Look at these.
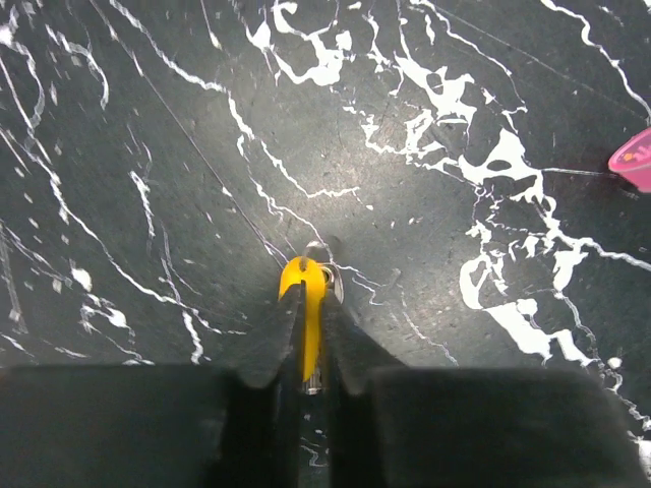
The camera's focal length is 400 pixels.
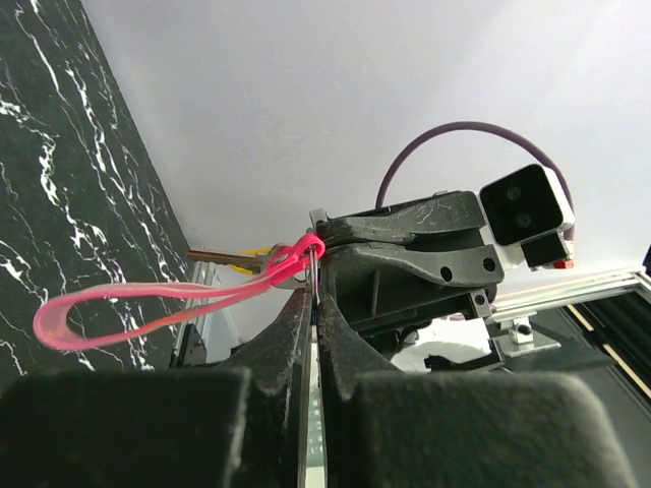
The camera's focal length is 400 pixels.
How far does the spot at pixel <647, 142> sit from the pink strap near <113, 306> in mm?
About 889 millimeters.

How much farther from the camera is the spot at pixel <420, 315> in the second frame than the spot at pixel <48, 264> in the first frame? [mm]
70 millimeters.

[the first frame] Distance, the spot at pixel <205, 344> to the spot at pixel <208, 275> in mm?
About 28 millimeters.

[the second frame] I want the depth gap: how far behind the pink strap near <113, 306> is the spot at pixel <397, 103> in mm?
About 214 millimeters.

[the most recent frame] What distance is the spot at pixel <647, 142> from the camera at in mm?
About 705 millimeters.

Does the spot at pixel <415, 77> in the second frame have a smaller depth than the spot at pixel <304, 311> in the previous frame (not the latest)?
No.

